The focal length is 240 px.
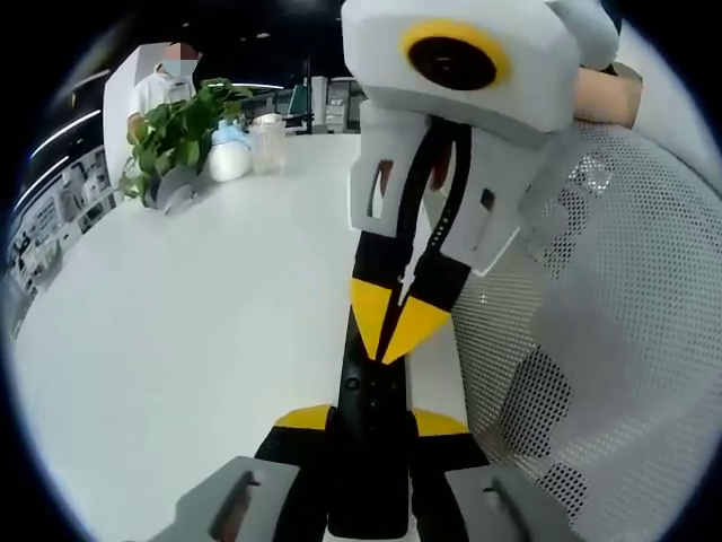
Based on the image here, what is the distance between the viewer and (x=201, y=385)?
0.12 meters

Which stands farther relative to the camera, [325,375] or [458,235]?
[325,375]

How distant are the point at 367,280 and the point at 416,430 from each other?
0.07 m

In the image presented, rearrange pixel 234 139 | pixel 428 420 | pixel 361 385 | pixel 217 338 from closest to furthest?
pixel 428 420
pixel 361 385
pixel 217 338
pixel 234 139

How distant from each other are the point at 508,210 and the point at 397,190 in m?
0.05

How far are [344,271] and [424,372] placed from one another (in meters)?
0.12

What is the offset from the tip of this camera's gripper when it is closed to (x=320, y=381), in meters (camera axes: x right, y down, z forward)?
(-0.031, 0.007, 0.016)

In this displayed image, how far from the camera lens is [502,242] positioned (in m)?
0.09

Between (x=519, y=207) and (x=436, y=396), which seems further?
(x=436, y=396)

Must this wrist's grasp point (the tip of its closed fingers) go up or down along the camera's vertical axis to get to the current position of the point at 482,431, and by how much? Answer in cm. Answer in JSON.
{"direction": "down", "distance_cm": 4.1}

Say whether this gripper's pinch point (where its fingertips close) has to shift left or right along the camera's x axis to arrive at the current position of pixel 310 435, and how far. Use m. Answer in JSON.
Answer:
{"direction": "left", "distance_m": 0.021}

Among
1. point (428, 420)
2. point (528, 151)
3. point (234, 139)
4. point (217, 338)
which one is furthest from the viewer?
point (234, 139)

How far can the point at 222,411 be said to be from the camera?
113 millimetres

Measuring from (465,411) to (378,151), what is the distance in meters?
0.15

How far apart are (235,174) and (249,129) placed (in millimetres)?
112

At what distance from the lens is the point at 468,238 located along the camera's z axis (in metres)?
0.09

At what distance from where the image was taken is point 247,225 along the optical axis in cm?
28.3

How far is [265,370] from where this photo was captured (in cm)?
14.1

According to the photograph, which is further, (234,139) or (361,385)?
(234,139)

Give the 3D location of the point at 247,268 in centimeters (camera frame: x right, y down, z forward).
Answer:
(-12.8, -2.2, 21.7)

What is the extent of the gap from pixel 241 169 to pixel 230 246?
0.33 meters

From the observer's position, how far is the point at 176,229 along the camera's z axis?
11.01 inches

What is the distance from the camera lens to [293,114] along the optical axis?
120.0 cm

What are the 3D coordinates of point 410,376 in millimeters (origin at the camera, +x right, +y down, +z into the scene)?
(24, 56, 147)

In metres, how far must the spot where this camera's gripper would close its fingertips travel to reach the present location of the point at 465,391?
0.07

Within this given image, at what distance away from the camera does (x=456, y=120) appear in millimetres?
71

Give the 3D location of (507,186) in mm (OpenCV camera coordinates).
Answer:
(53, -41, 78)
